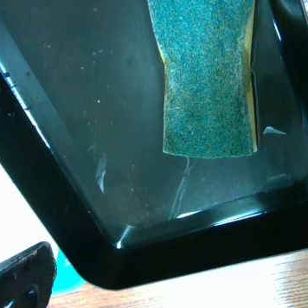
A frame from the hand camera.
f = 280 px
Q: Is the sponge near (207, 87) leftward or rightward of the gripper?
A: right
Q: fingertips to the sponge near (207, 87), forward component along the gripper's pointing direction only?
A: 7.4 cm
